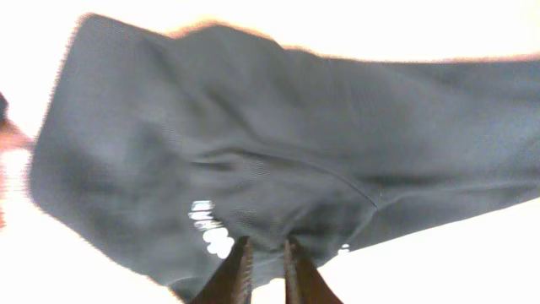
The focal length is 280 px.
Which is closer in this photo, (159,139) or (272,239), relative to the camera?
(159,139)

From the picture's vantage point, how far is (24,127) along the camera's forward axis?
160 millimetres

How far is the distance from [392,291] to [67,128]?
31.3 cm

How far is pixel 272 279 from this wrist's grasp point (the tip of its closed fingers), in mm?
150

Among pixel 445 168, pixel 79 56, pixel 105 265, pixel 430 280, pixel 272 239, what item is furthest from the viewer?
pixel 430 280

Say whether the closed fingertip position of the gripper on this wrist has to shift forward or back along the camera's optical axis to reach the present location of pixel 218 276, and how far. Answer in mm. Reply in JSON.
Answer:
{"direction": "back", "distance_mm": 29}

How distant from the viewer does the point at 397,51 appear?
0.227m

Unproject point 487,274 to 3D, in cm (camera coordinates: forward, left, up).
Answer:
(31.5, -25.2, -14.1)

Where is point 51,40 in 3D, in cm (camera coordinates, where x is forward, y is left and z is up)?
(15.7, 12.7, 6.5)

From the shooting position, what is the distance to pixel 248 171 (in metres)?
0.206

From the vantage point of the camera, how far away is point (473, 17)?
243mm

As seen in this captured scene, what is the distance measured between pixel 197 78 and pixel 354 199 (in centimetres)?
16.1

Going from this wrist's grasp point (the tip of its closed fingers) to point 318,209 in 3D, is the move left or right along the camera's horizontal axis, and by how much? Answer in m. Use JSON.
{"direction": "right", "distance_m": 0.041}

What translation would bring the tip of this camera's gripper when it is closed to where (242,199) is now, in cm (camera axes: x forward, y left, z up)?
(11.5, 2.1, -0.2)

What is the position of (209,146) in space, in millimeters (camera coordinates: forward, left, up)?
(194, 43, 4)

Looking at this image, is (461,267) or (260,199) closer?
(260,199)

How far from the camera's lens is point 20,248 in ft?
0.560

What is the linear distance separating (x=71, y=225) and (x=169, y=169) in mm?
71

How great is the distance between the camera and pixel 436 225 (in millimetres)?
274

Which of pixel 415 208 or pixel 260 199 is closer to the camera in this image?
pixel 260 199

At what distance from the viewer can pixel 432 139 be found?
0.254m

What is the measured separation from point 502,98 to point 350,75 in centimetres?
17.9

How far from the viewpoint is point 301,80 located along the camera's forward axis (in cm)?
20.6

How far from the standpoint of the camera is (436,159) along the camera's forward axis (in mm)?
258

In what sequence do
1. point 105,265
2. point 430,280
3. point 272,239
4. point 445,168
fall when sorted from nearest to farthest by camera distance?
point 105,265
point 272,239
point 445,168
point 430,280

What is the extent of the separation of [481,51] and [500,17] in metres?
0.036

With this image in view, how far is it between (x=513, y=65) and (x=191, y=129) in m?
0.314
